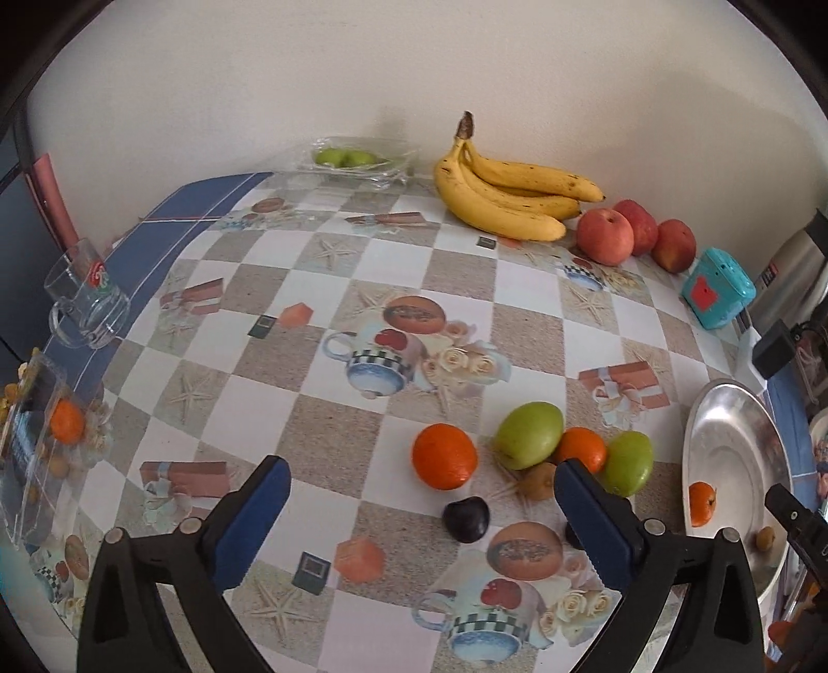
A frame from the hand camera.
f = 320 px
**Question:** Let's figure out how wide the orange at (444, 454) is.
1. 0.07 meters 2. 0.02 meters 3. 0.11 meters 4. 0.04 meters
**Answer:** 4

**Question:** Let me know the depth of the green fruit at (527, 438).
1. 0.18 meters 2. 0.08 meters 3. 0.12 meters
**Answer:** 1

**Question:** Depth reading at the small brown fruit at (536, 484)?
1. 0.02 meters 2. 0.04 meters 3. 0.18 meters 4. 0.08 meters
**Answer:** 3

